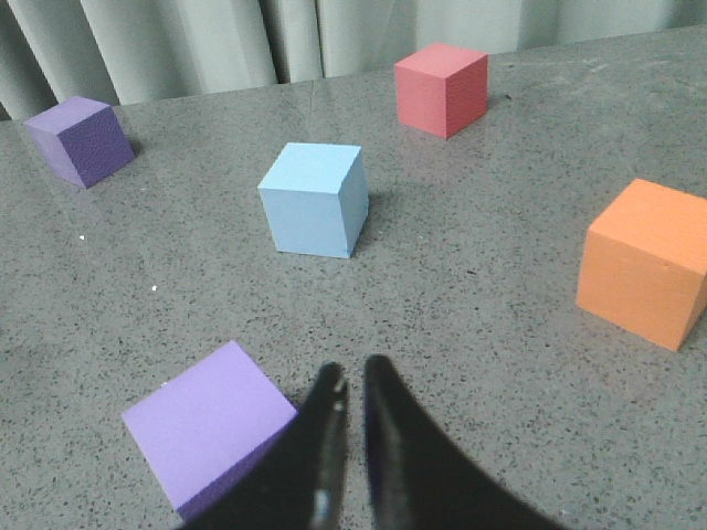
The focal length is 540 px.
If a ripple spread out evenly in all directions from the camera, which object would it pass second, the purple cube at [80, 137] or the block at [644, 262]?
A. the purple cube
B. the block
A
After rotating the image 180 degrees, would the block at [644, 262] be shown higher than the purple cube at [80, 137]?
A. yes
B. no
A
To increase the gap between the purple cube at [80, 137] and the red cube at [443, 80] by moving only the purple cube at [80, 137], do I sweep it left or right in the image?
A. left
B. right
A
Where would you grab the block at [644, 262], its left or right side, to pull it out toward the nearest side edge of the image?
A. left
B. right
B
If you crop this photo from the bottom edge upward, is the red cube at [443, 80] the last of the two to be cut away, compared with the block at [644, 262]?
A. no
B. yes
B
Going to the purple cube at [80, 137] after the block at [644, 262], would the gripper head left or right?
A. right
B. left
B
